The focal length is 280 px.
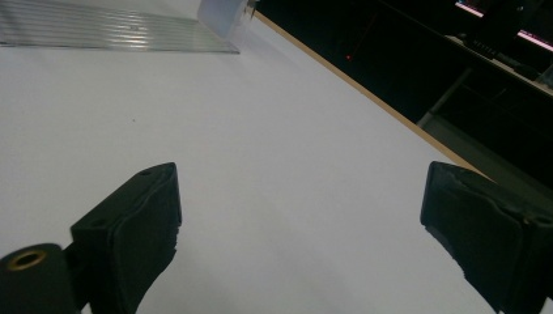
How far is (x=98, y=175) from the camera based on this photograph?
171mm

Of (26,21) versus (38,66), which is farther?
(26,21)

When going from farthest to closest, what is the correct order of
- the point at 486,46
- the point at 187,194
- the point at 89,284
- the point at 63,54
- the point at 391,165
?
the point at 486,46, the point at 391,165, the point at 63,54, the point at 187,194, the point at 89,284

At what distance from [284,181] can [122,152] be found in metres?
0.121

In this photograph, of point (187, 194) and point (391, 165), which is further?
point (391, 165)

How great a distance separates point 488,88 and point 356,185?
1523mm

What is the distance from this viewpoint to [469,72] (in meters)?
1.405

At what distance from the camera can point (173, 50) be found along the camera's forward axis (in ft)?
1.058

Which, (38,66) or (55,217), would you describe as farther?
(38,66)

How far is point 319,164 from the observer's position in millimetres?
270

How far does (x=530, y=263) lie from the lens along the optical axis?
0.061m

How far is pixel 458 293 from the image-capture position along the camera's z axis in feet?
0.706

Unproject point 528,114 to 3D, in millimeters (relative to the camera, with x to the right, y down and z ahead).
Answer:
(1198, -201, 1338)

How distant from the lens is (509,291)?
65mm

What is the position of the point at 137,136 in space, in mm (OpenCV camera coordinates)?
(-101, -15, 207)

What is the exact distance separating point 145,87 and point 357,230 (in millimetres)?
220

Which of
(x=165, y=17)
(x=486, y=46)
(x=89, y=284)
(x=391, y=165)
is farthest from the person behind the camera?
(x=486, y=46)

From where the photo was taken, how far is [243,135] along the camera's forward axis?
0.843 ft

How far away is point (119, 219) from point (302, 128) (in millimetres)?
256

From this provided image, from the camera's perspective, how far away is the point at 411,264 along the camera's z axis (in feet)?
0.716

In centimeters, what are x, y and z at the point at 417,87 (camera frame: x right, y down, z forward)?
(80.2, -39.7, 160.6)

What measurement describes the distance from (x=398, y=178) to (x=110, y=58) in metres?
0.314

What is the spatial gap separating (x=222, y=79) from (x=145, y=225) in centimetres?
27.0
